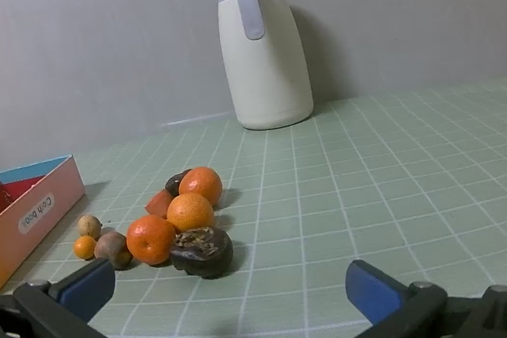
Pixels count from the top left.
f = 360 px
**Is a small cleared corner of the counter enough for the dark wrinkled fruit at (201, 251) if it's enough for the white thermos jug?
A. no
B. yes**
B.

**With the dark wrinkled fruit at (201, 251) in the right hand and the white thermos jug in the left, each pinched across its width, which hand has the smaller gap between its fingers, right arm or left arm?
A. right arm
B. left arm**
A.

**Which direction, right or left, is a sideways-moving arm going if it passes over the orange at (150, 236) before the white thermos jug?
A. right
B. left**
A.

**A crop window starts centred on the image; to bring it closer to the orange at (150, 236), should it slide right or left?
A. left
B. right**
A.

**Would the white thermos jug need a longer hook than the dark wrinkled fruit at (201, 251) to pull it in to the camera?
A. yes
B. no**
A.

